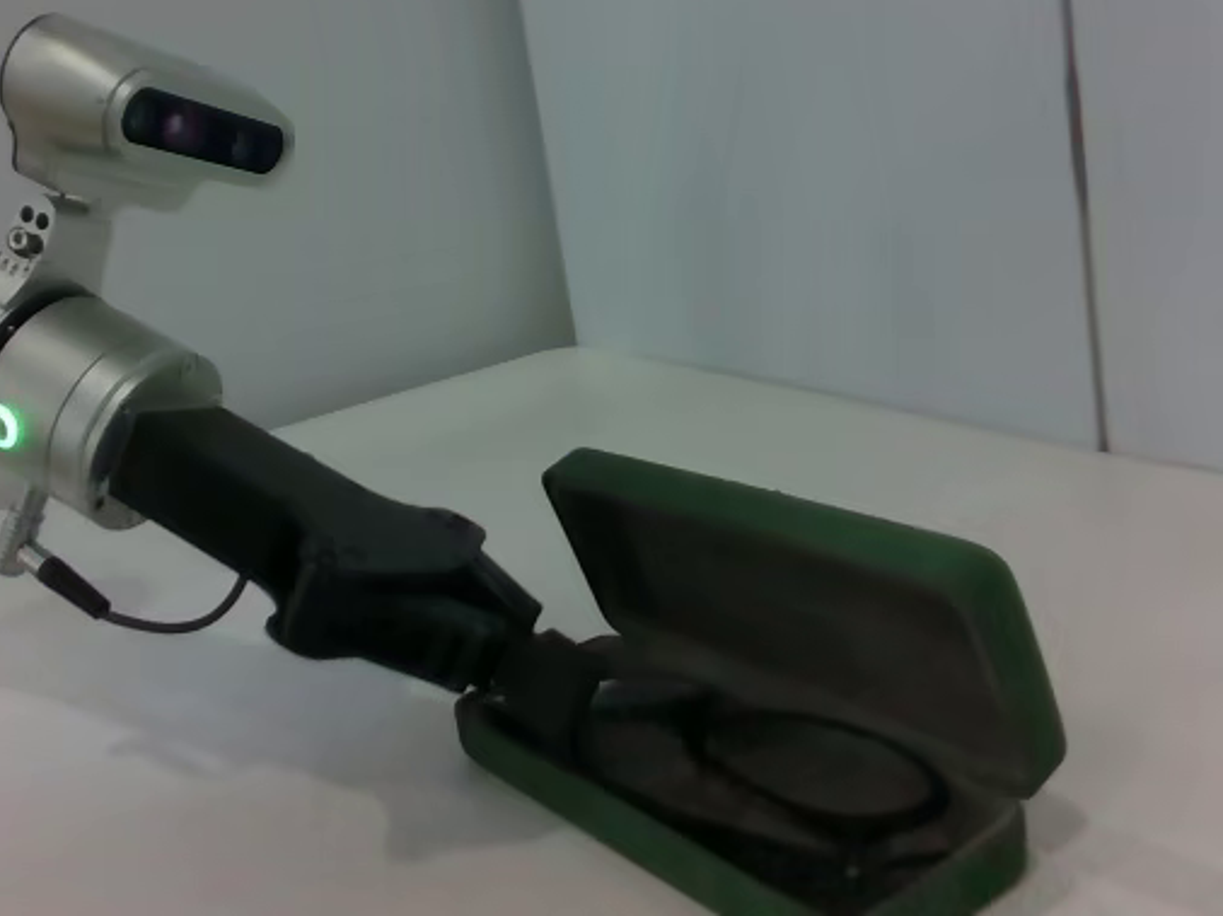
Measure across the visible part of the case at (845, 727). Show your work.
Physical size ≈ 13.2 cm
Edges: (532, 648), (1045, 778)
Size in pixels = √((1045 − 532)² + (778 − 648)²) = 529 px
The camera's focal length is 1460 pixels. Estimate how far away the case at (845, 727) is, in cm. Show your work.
Distance from the camera = focal length × physical size / size in pixels = 1460 × 13.2 / 529 = 36.4 cm
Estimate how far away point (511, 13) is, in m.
0.94
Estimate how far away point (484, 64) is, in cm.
93.0
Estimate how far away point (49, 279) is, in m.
0.42
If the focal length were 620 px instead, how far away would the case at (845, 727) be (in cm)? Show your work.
Distance from the camera = focal length × physical size / size in pixels = 620 × 13.2 / 529 = 15.5 cm
